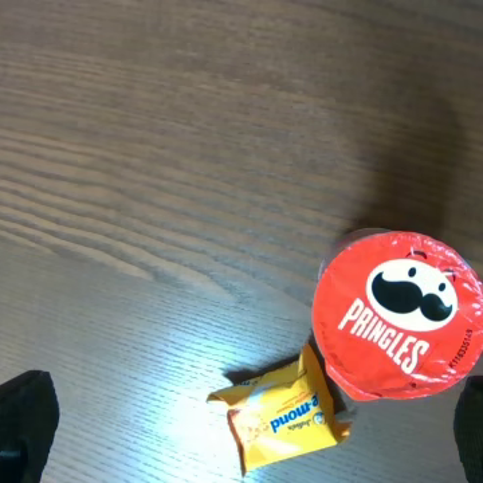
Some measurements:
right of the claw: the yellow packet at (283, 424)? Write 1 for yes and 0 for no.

1

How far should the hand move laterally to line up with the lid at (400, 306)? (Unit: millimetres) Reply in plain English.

The lateral offset of the lid at (400, 306) from the gripper fingertips is 62 mm to the right.

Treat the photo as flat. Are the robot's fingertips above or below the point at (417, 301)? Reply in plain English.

The robot's fingertips appear below the point at (417, 301) in the photo.

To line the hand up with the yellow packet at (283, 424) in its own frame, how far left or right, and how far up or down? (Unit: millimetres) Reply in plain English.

The sideways and vertical offset from the gripper's axis to the yellow packet at (283, 424) is 19 mm to the right and 142 mm down.

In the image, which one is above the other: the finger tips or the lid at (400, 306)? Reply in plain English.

The lid at (400, 306) appears above the finger tips in the image.

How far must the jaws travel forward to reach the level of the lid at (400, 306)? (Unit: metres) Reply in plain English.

The forward distance from the fingertips along the approach axis to the lid at (400, 306) is 0.080 m.

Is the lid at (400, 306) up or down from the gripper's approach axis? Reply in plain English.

In the gripper's frame, pointing straight at the lid at (400, 306) requires the gripper to move down.

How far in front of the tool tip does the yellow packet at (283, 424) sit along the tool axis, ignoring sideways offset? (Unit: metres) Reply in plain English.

The forward offset of the yellow packet at (283, 424) from the gripper's fingertips along the tool axis is 0.116 m.

